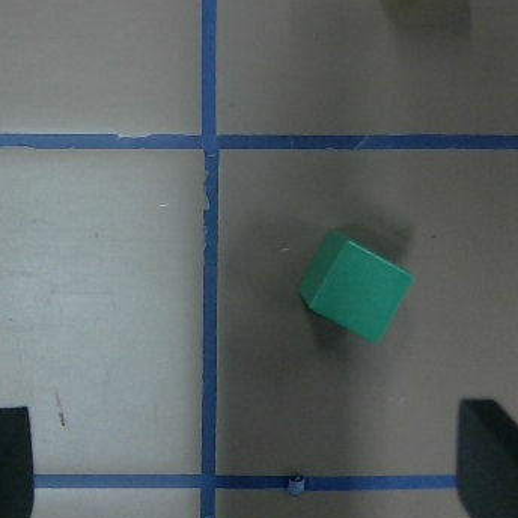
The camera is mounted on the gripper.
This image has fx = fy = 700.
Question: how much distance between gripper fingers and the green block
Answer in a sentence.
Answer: The green block is 28.4 cm away.

